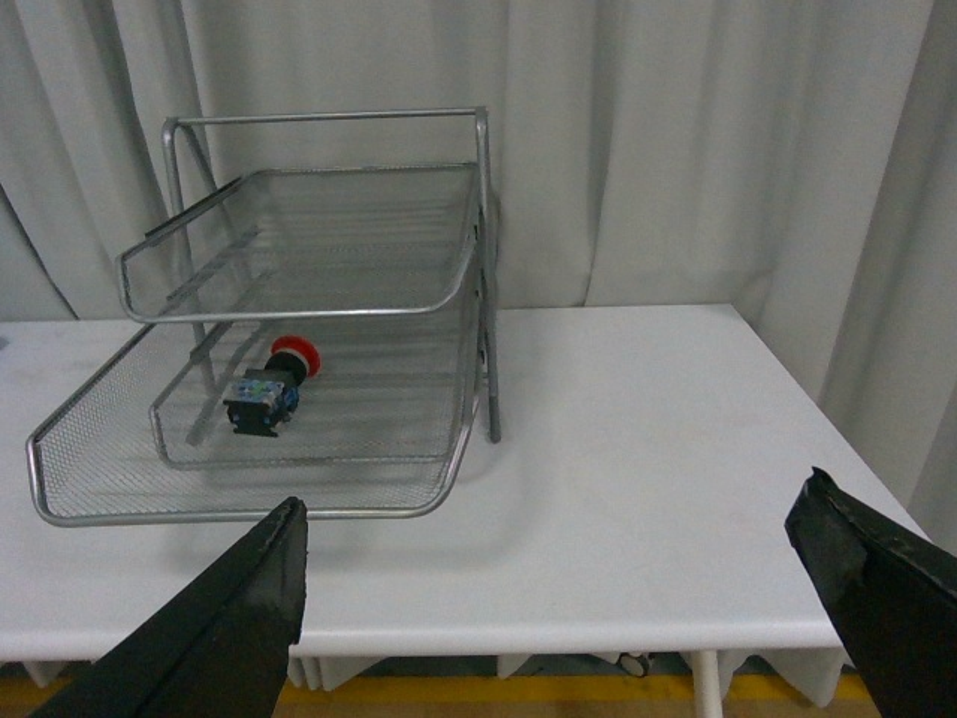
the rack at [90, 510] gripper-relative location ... left 24 cm, then down 18 cm, then forward 18 cm
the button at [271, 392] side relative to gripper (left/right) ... left
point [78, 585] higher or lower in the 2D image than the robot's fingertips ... lower
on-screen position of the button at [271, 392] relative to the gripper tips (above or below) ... above
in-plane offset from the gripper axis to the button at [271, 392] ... left 15 cm, then down 14 cm
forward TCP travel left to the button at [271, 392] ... 26 cm
